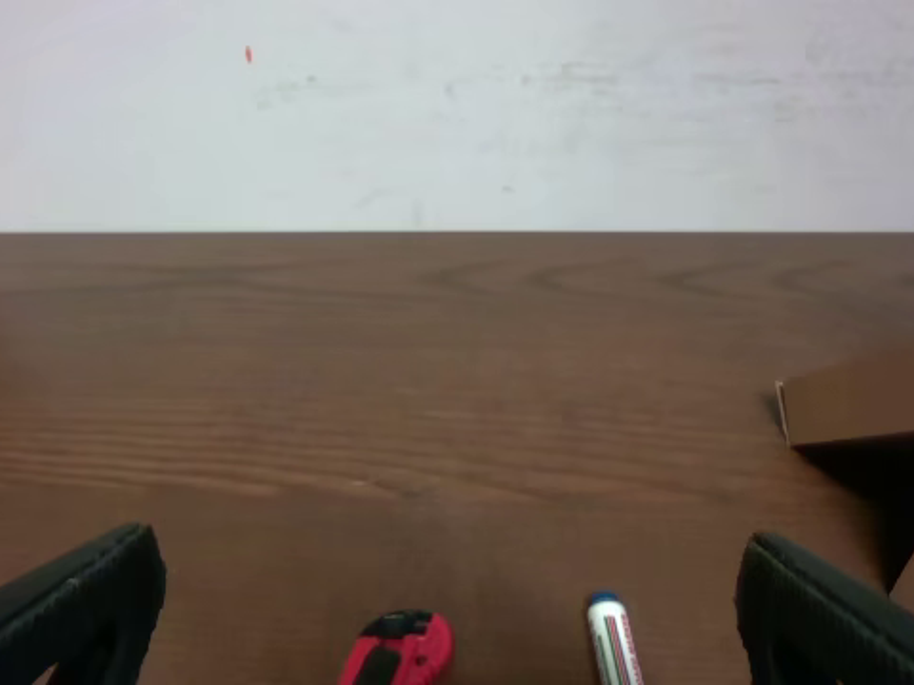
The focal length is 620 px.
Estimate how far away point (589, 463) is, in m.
0.341
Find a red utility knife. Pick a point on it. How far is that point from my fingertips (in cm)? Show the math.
Where the fingertips would meet: pixel (439, 562), depth ≈ 9.5 cm
Red utility knife: pixel (404, 645), depth ≈ 24.4 cm
Forward = object depth − fingertip depth = 24.4 − 9.5 = 14.9 cm
Right of the fingertips ≈ -1.5 cm
Down from the fingertips ≈ 8.6 cm
Straight-line distance = √(forward² + right² + down²) = √(14.9² + (-1.5)² + 8.6²) = 17.3 cm
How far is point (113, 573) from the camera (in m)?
0.085
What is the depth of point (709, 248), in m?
0.570
